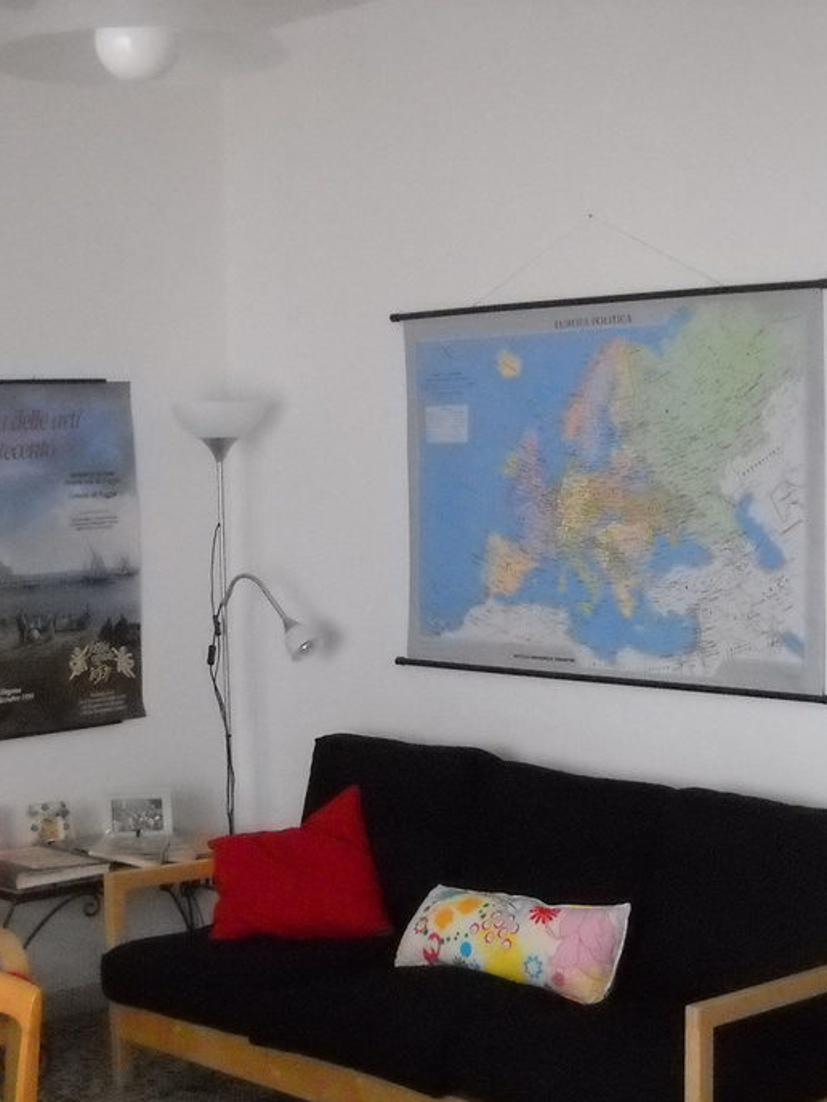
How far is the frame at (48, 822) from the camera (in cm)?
558.3
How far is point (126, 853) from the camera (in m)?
5.347
